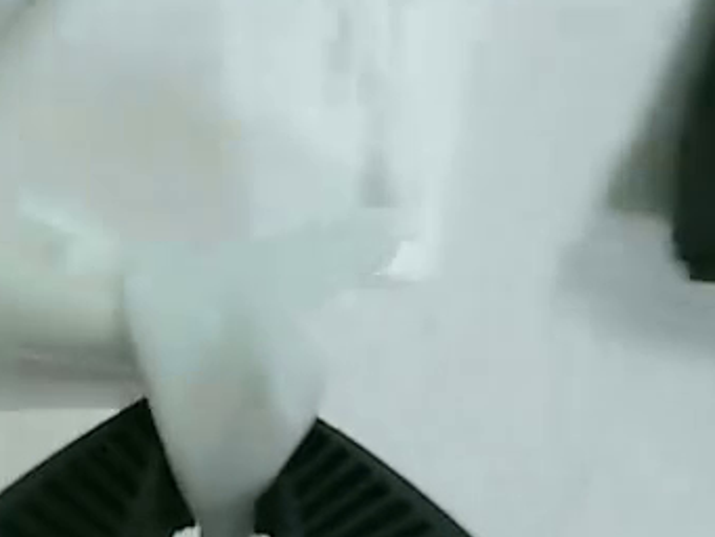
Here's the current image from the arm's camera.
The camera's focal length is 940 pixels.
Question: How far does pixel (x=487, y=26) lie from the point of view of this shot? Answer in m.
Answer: Approximately 0.210 meters

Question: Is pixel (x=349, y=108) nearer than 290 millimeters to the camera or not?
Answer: Yes

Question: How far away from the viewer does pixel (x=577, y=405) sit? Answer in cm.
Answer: Approximately 22.3 centimeters

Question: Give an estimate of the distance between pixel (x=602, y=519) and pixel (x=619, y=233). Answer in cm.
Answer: Approximately 6.7 centimeters

